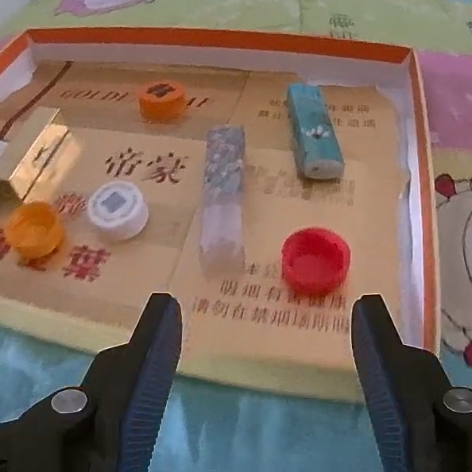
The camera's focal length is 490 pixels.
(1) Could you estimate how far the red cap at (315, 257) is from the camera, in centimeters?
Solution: around 22cm
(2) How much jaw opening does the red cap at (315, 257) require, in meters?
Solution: around 0.03m
